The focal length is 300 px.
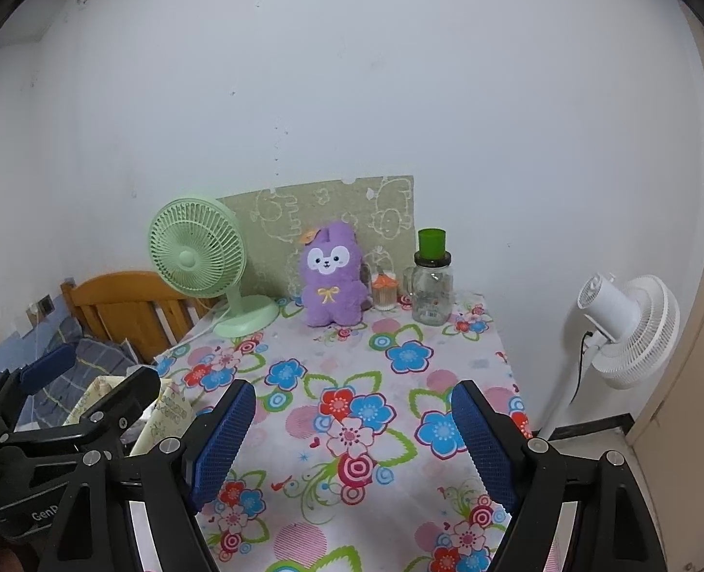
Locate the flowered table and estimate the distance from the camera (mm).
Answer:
(355, 409), 412 mm

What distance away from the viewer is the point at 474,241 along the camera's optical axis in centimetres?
63.8

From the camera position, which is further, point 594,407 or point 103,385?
point 594,407

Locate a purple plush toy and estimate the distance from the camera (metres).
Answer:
(331, 283), 0.602 metres

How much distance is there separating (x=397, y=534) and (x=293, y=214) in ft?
2.12

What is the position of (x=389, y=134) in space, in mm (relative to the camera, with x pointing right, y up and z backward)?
(77, 319, -567)

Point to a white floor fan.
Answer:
(632, 327)

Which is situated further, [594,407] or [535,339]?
[594,407]

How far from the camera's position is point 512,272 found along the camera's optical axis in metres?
0.65

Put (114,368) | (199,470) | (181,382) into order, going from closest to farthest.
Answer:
(199,470), (181,382), (114,368)

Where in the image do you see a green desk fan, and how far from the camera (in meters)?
(200, 269), 0.509 meters

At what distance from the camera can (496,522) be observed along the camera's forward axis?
0.720 feet

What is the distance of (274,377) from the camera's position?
49.4 cm

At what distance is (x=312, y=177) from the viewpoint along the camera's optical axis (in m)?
0.63

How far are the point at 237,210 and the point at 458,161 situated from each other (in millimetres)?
527

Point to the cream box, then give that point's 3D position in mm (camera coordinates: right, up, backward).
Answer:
(161, 409), at (-253, -159, -312)

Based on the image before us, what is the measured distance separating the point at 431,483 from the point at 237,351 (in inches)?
17.74

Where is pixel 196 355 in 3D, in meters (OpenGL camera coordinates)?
(-0.337, -0.146, -0.572)

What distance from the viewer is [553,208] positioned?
56.6 cm

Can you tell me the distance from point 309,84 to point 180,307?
726 millimetres

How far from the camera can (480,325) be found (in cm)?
56.0

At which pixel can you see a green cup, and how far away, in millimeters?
(432, 244), 523 millimeters

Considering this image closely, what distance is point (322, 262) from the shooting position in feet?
2.02
